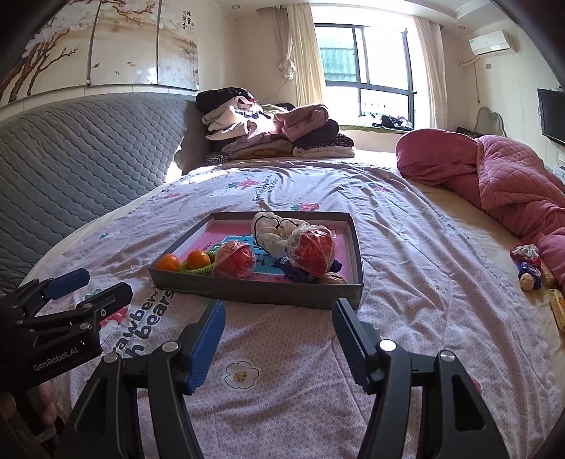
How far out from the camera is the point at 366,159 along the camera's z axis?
3.634 ft

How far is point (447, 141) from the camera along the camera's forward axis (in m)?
0.584

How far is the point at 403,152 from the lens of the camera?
76.6 centimetres

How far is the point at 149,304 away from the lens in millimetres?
259

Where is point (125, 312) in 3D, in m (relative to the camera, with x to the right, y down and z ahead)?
(-0.218, 0.092, 0.238)

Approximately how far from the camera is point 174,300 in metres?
0.267

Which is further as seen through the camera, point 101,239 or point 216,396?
point 101,239

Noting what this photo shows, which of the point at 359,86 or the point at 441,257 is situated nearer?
the point at 441,257

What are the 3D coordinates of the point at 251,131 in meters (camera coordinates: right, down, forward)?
(-0.188, -0.753, 1.268)

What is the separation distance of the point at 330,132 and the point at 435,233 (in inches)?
40.76

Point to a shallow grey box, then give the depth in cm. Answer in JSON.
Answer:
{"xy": [254, 290], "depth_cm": 25.1}

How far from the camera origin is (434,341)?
0.556 feet

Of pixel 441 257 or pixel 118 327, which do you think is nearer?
pixel 118 327

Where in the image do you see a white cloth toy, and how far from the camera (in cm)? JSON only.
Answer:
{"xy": [272, 231], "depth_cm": 32.8}

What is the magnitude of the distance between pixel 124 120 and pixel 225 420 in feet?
3.821

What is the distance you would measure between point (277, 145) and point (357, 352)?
140.5 cm

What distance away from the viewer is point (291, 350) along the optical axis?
195 millimetres

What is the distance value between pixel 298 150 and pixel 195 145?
680mm

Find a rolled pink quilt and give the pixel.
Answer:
[494, 180]

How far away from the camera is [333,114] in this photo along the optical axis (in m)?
2.872
